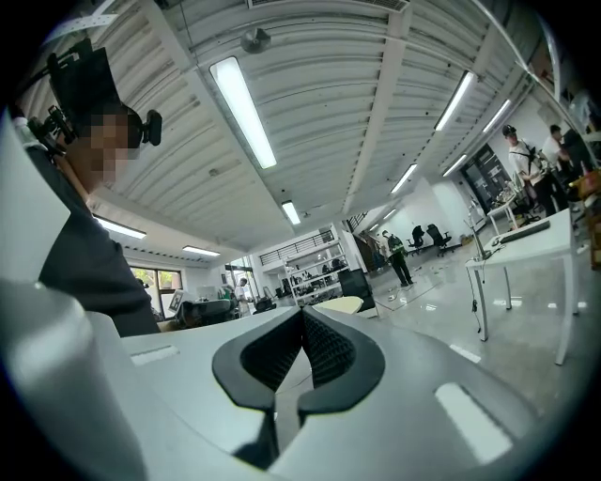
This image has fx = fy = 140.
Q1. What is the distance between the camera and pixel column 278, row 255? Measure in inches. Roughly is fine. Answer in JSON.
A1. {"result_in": 199}

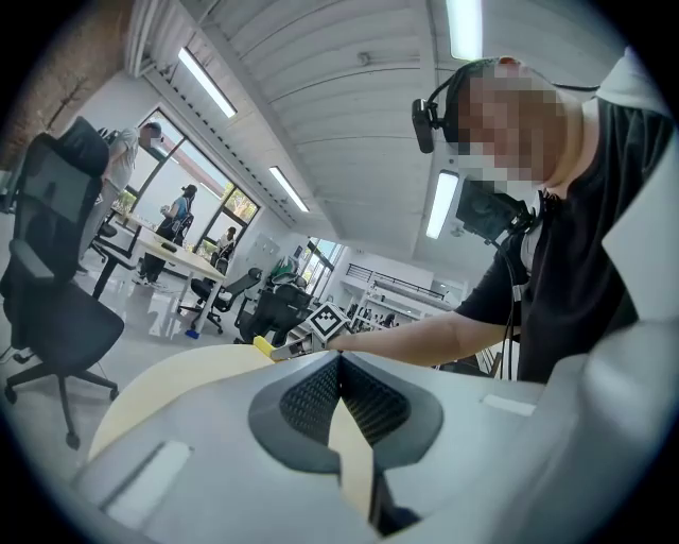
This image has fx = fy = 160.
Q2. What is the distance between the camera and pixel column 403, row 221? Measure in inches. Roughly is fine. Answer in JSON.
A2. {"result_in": 106}

